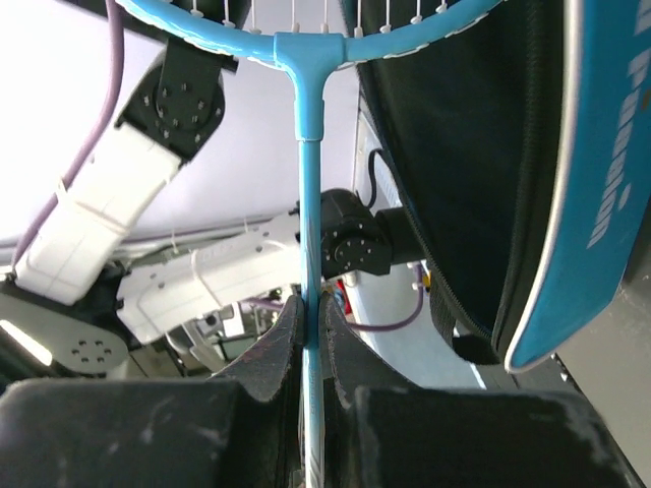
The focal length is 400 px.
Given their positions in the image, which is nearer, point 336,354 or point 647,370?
point 336,354

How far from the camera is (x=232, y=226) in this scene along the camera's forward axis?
30.12 inches

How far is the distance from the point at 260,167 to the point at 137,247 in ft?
0.892

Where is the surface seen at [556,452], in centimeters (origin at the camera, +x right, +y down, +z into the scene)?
(1.8, 1.6, 3.1)

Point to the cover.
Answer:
(600, 153)

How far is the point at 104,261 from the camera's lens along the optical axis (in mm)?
339

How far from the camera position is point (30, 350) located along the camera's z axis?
13.85 inches

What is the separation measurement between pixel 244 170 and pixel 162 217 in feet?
0.586

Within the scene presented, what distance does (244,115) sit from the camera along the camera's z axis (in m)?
0.629

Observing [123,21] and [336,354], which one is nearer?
[336,354]

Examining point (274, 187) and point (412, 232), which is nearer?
point (412, 232)

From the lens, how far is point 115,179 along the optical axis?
0.989 feet

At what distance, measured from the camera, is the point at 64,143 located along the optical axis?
1.875 feet

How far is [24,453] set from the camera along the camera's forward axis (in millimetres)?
30

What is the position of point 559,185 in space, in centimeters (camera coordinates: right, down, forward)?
(7.0, -1.8, 11.7)

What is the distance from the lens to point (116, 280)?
1.262 ft

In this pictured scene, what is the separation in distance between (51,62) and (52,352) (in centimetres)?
36.9

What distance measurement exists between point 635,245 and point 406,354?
18.65 inches
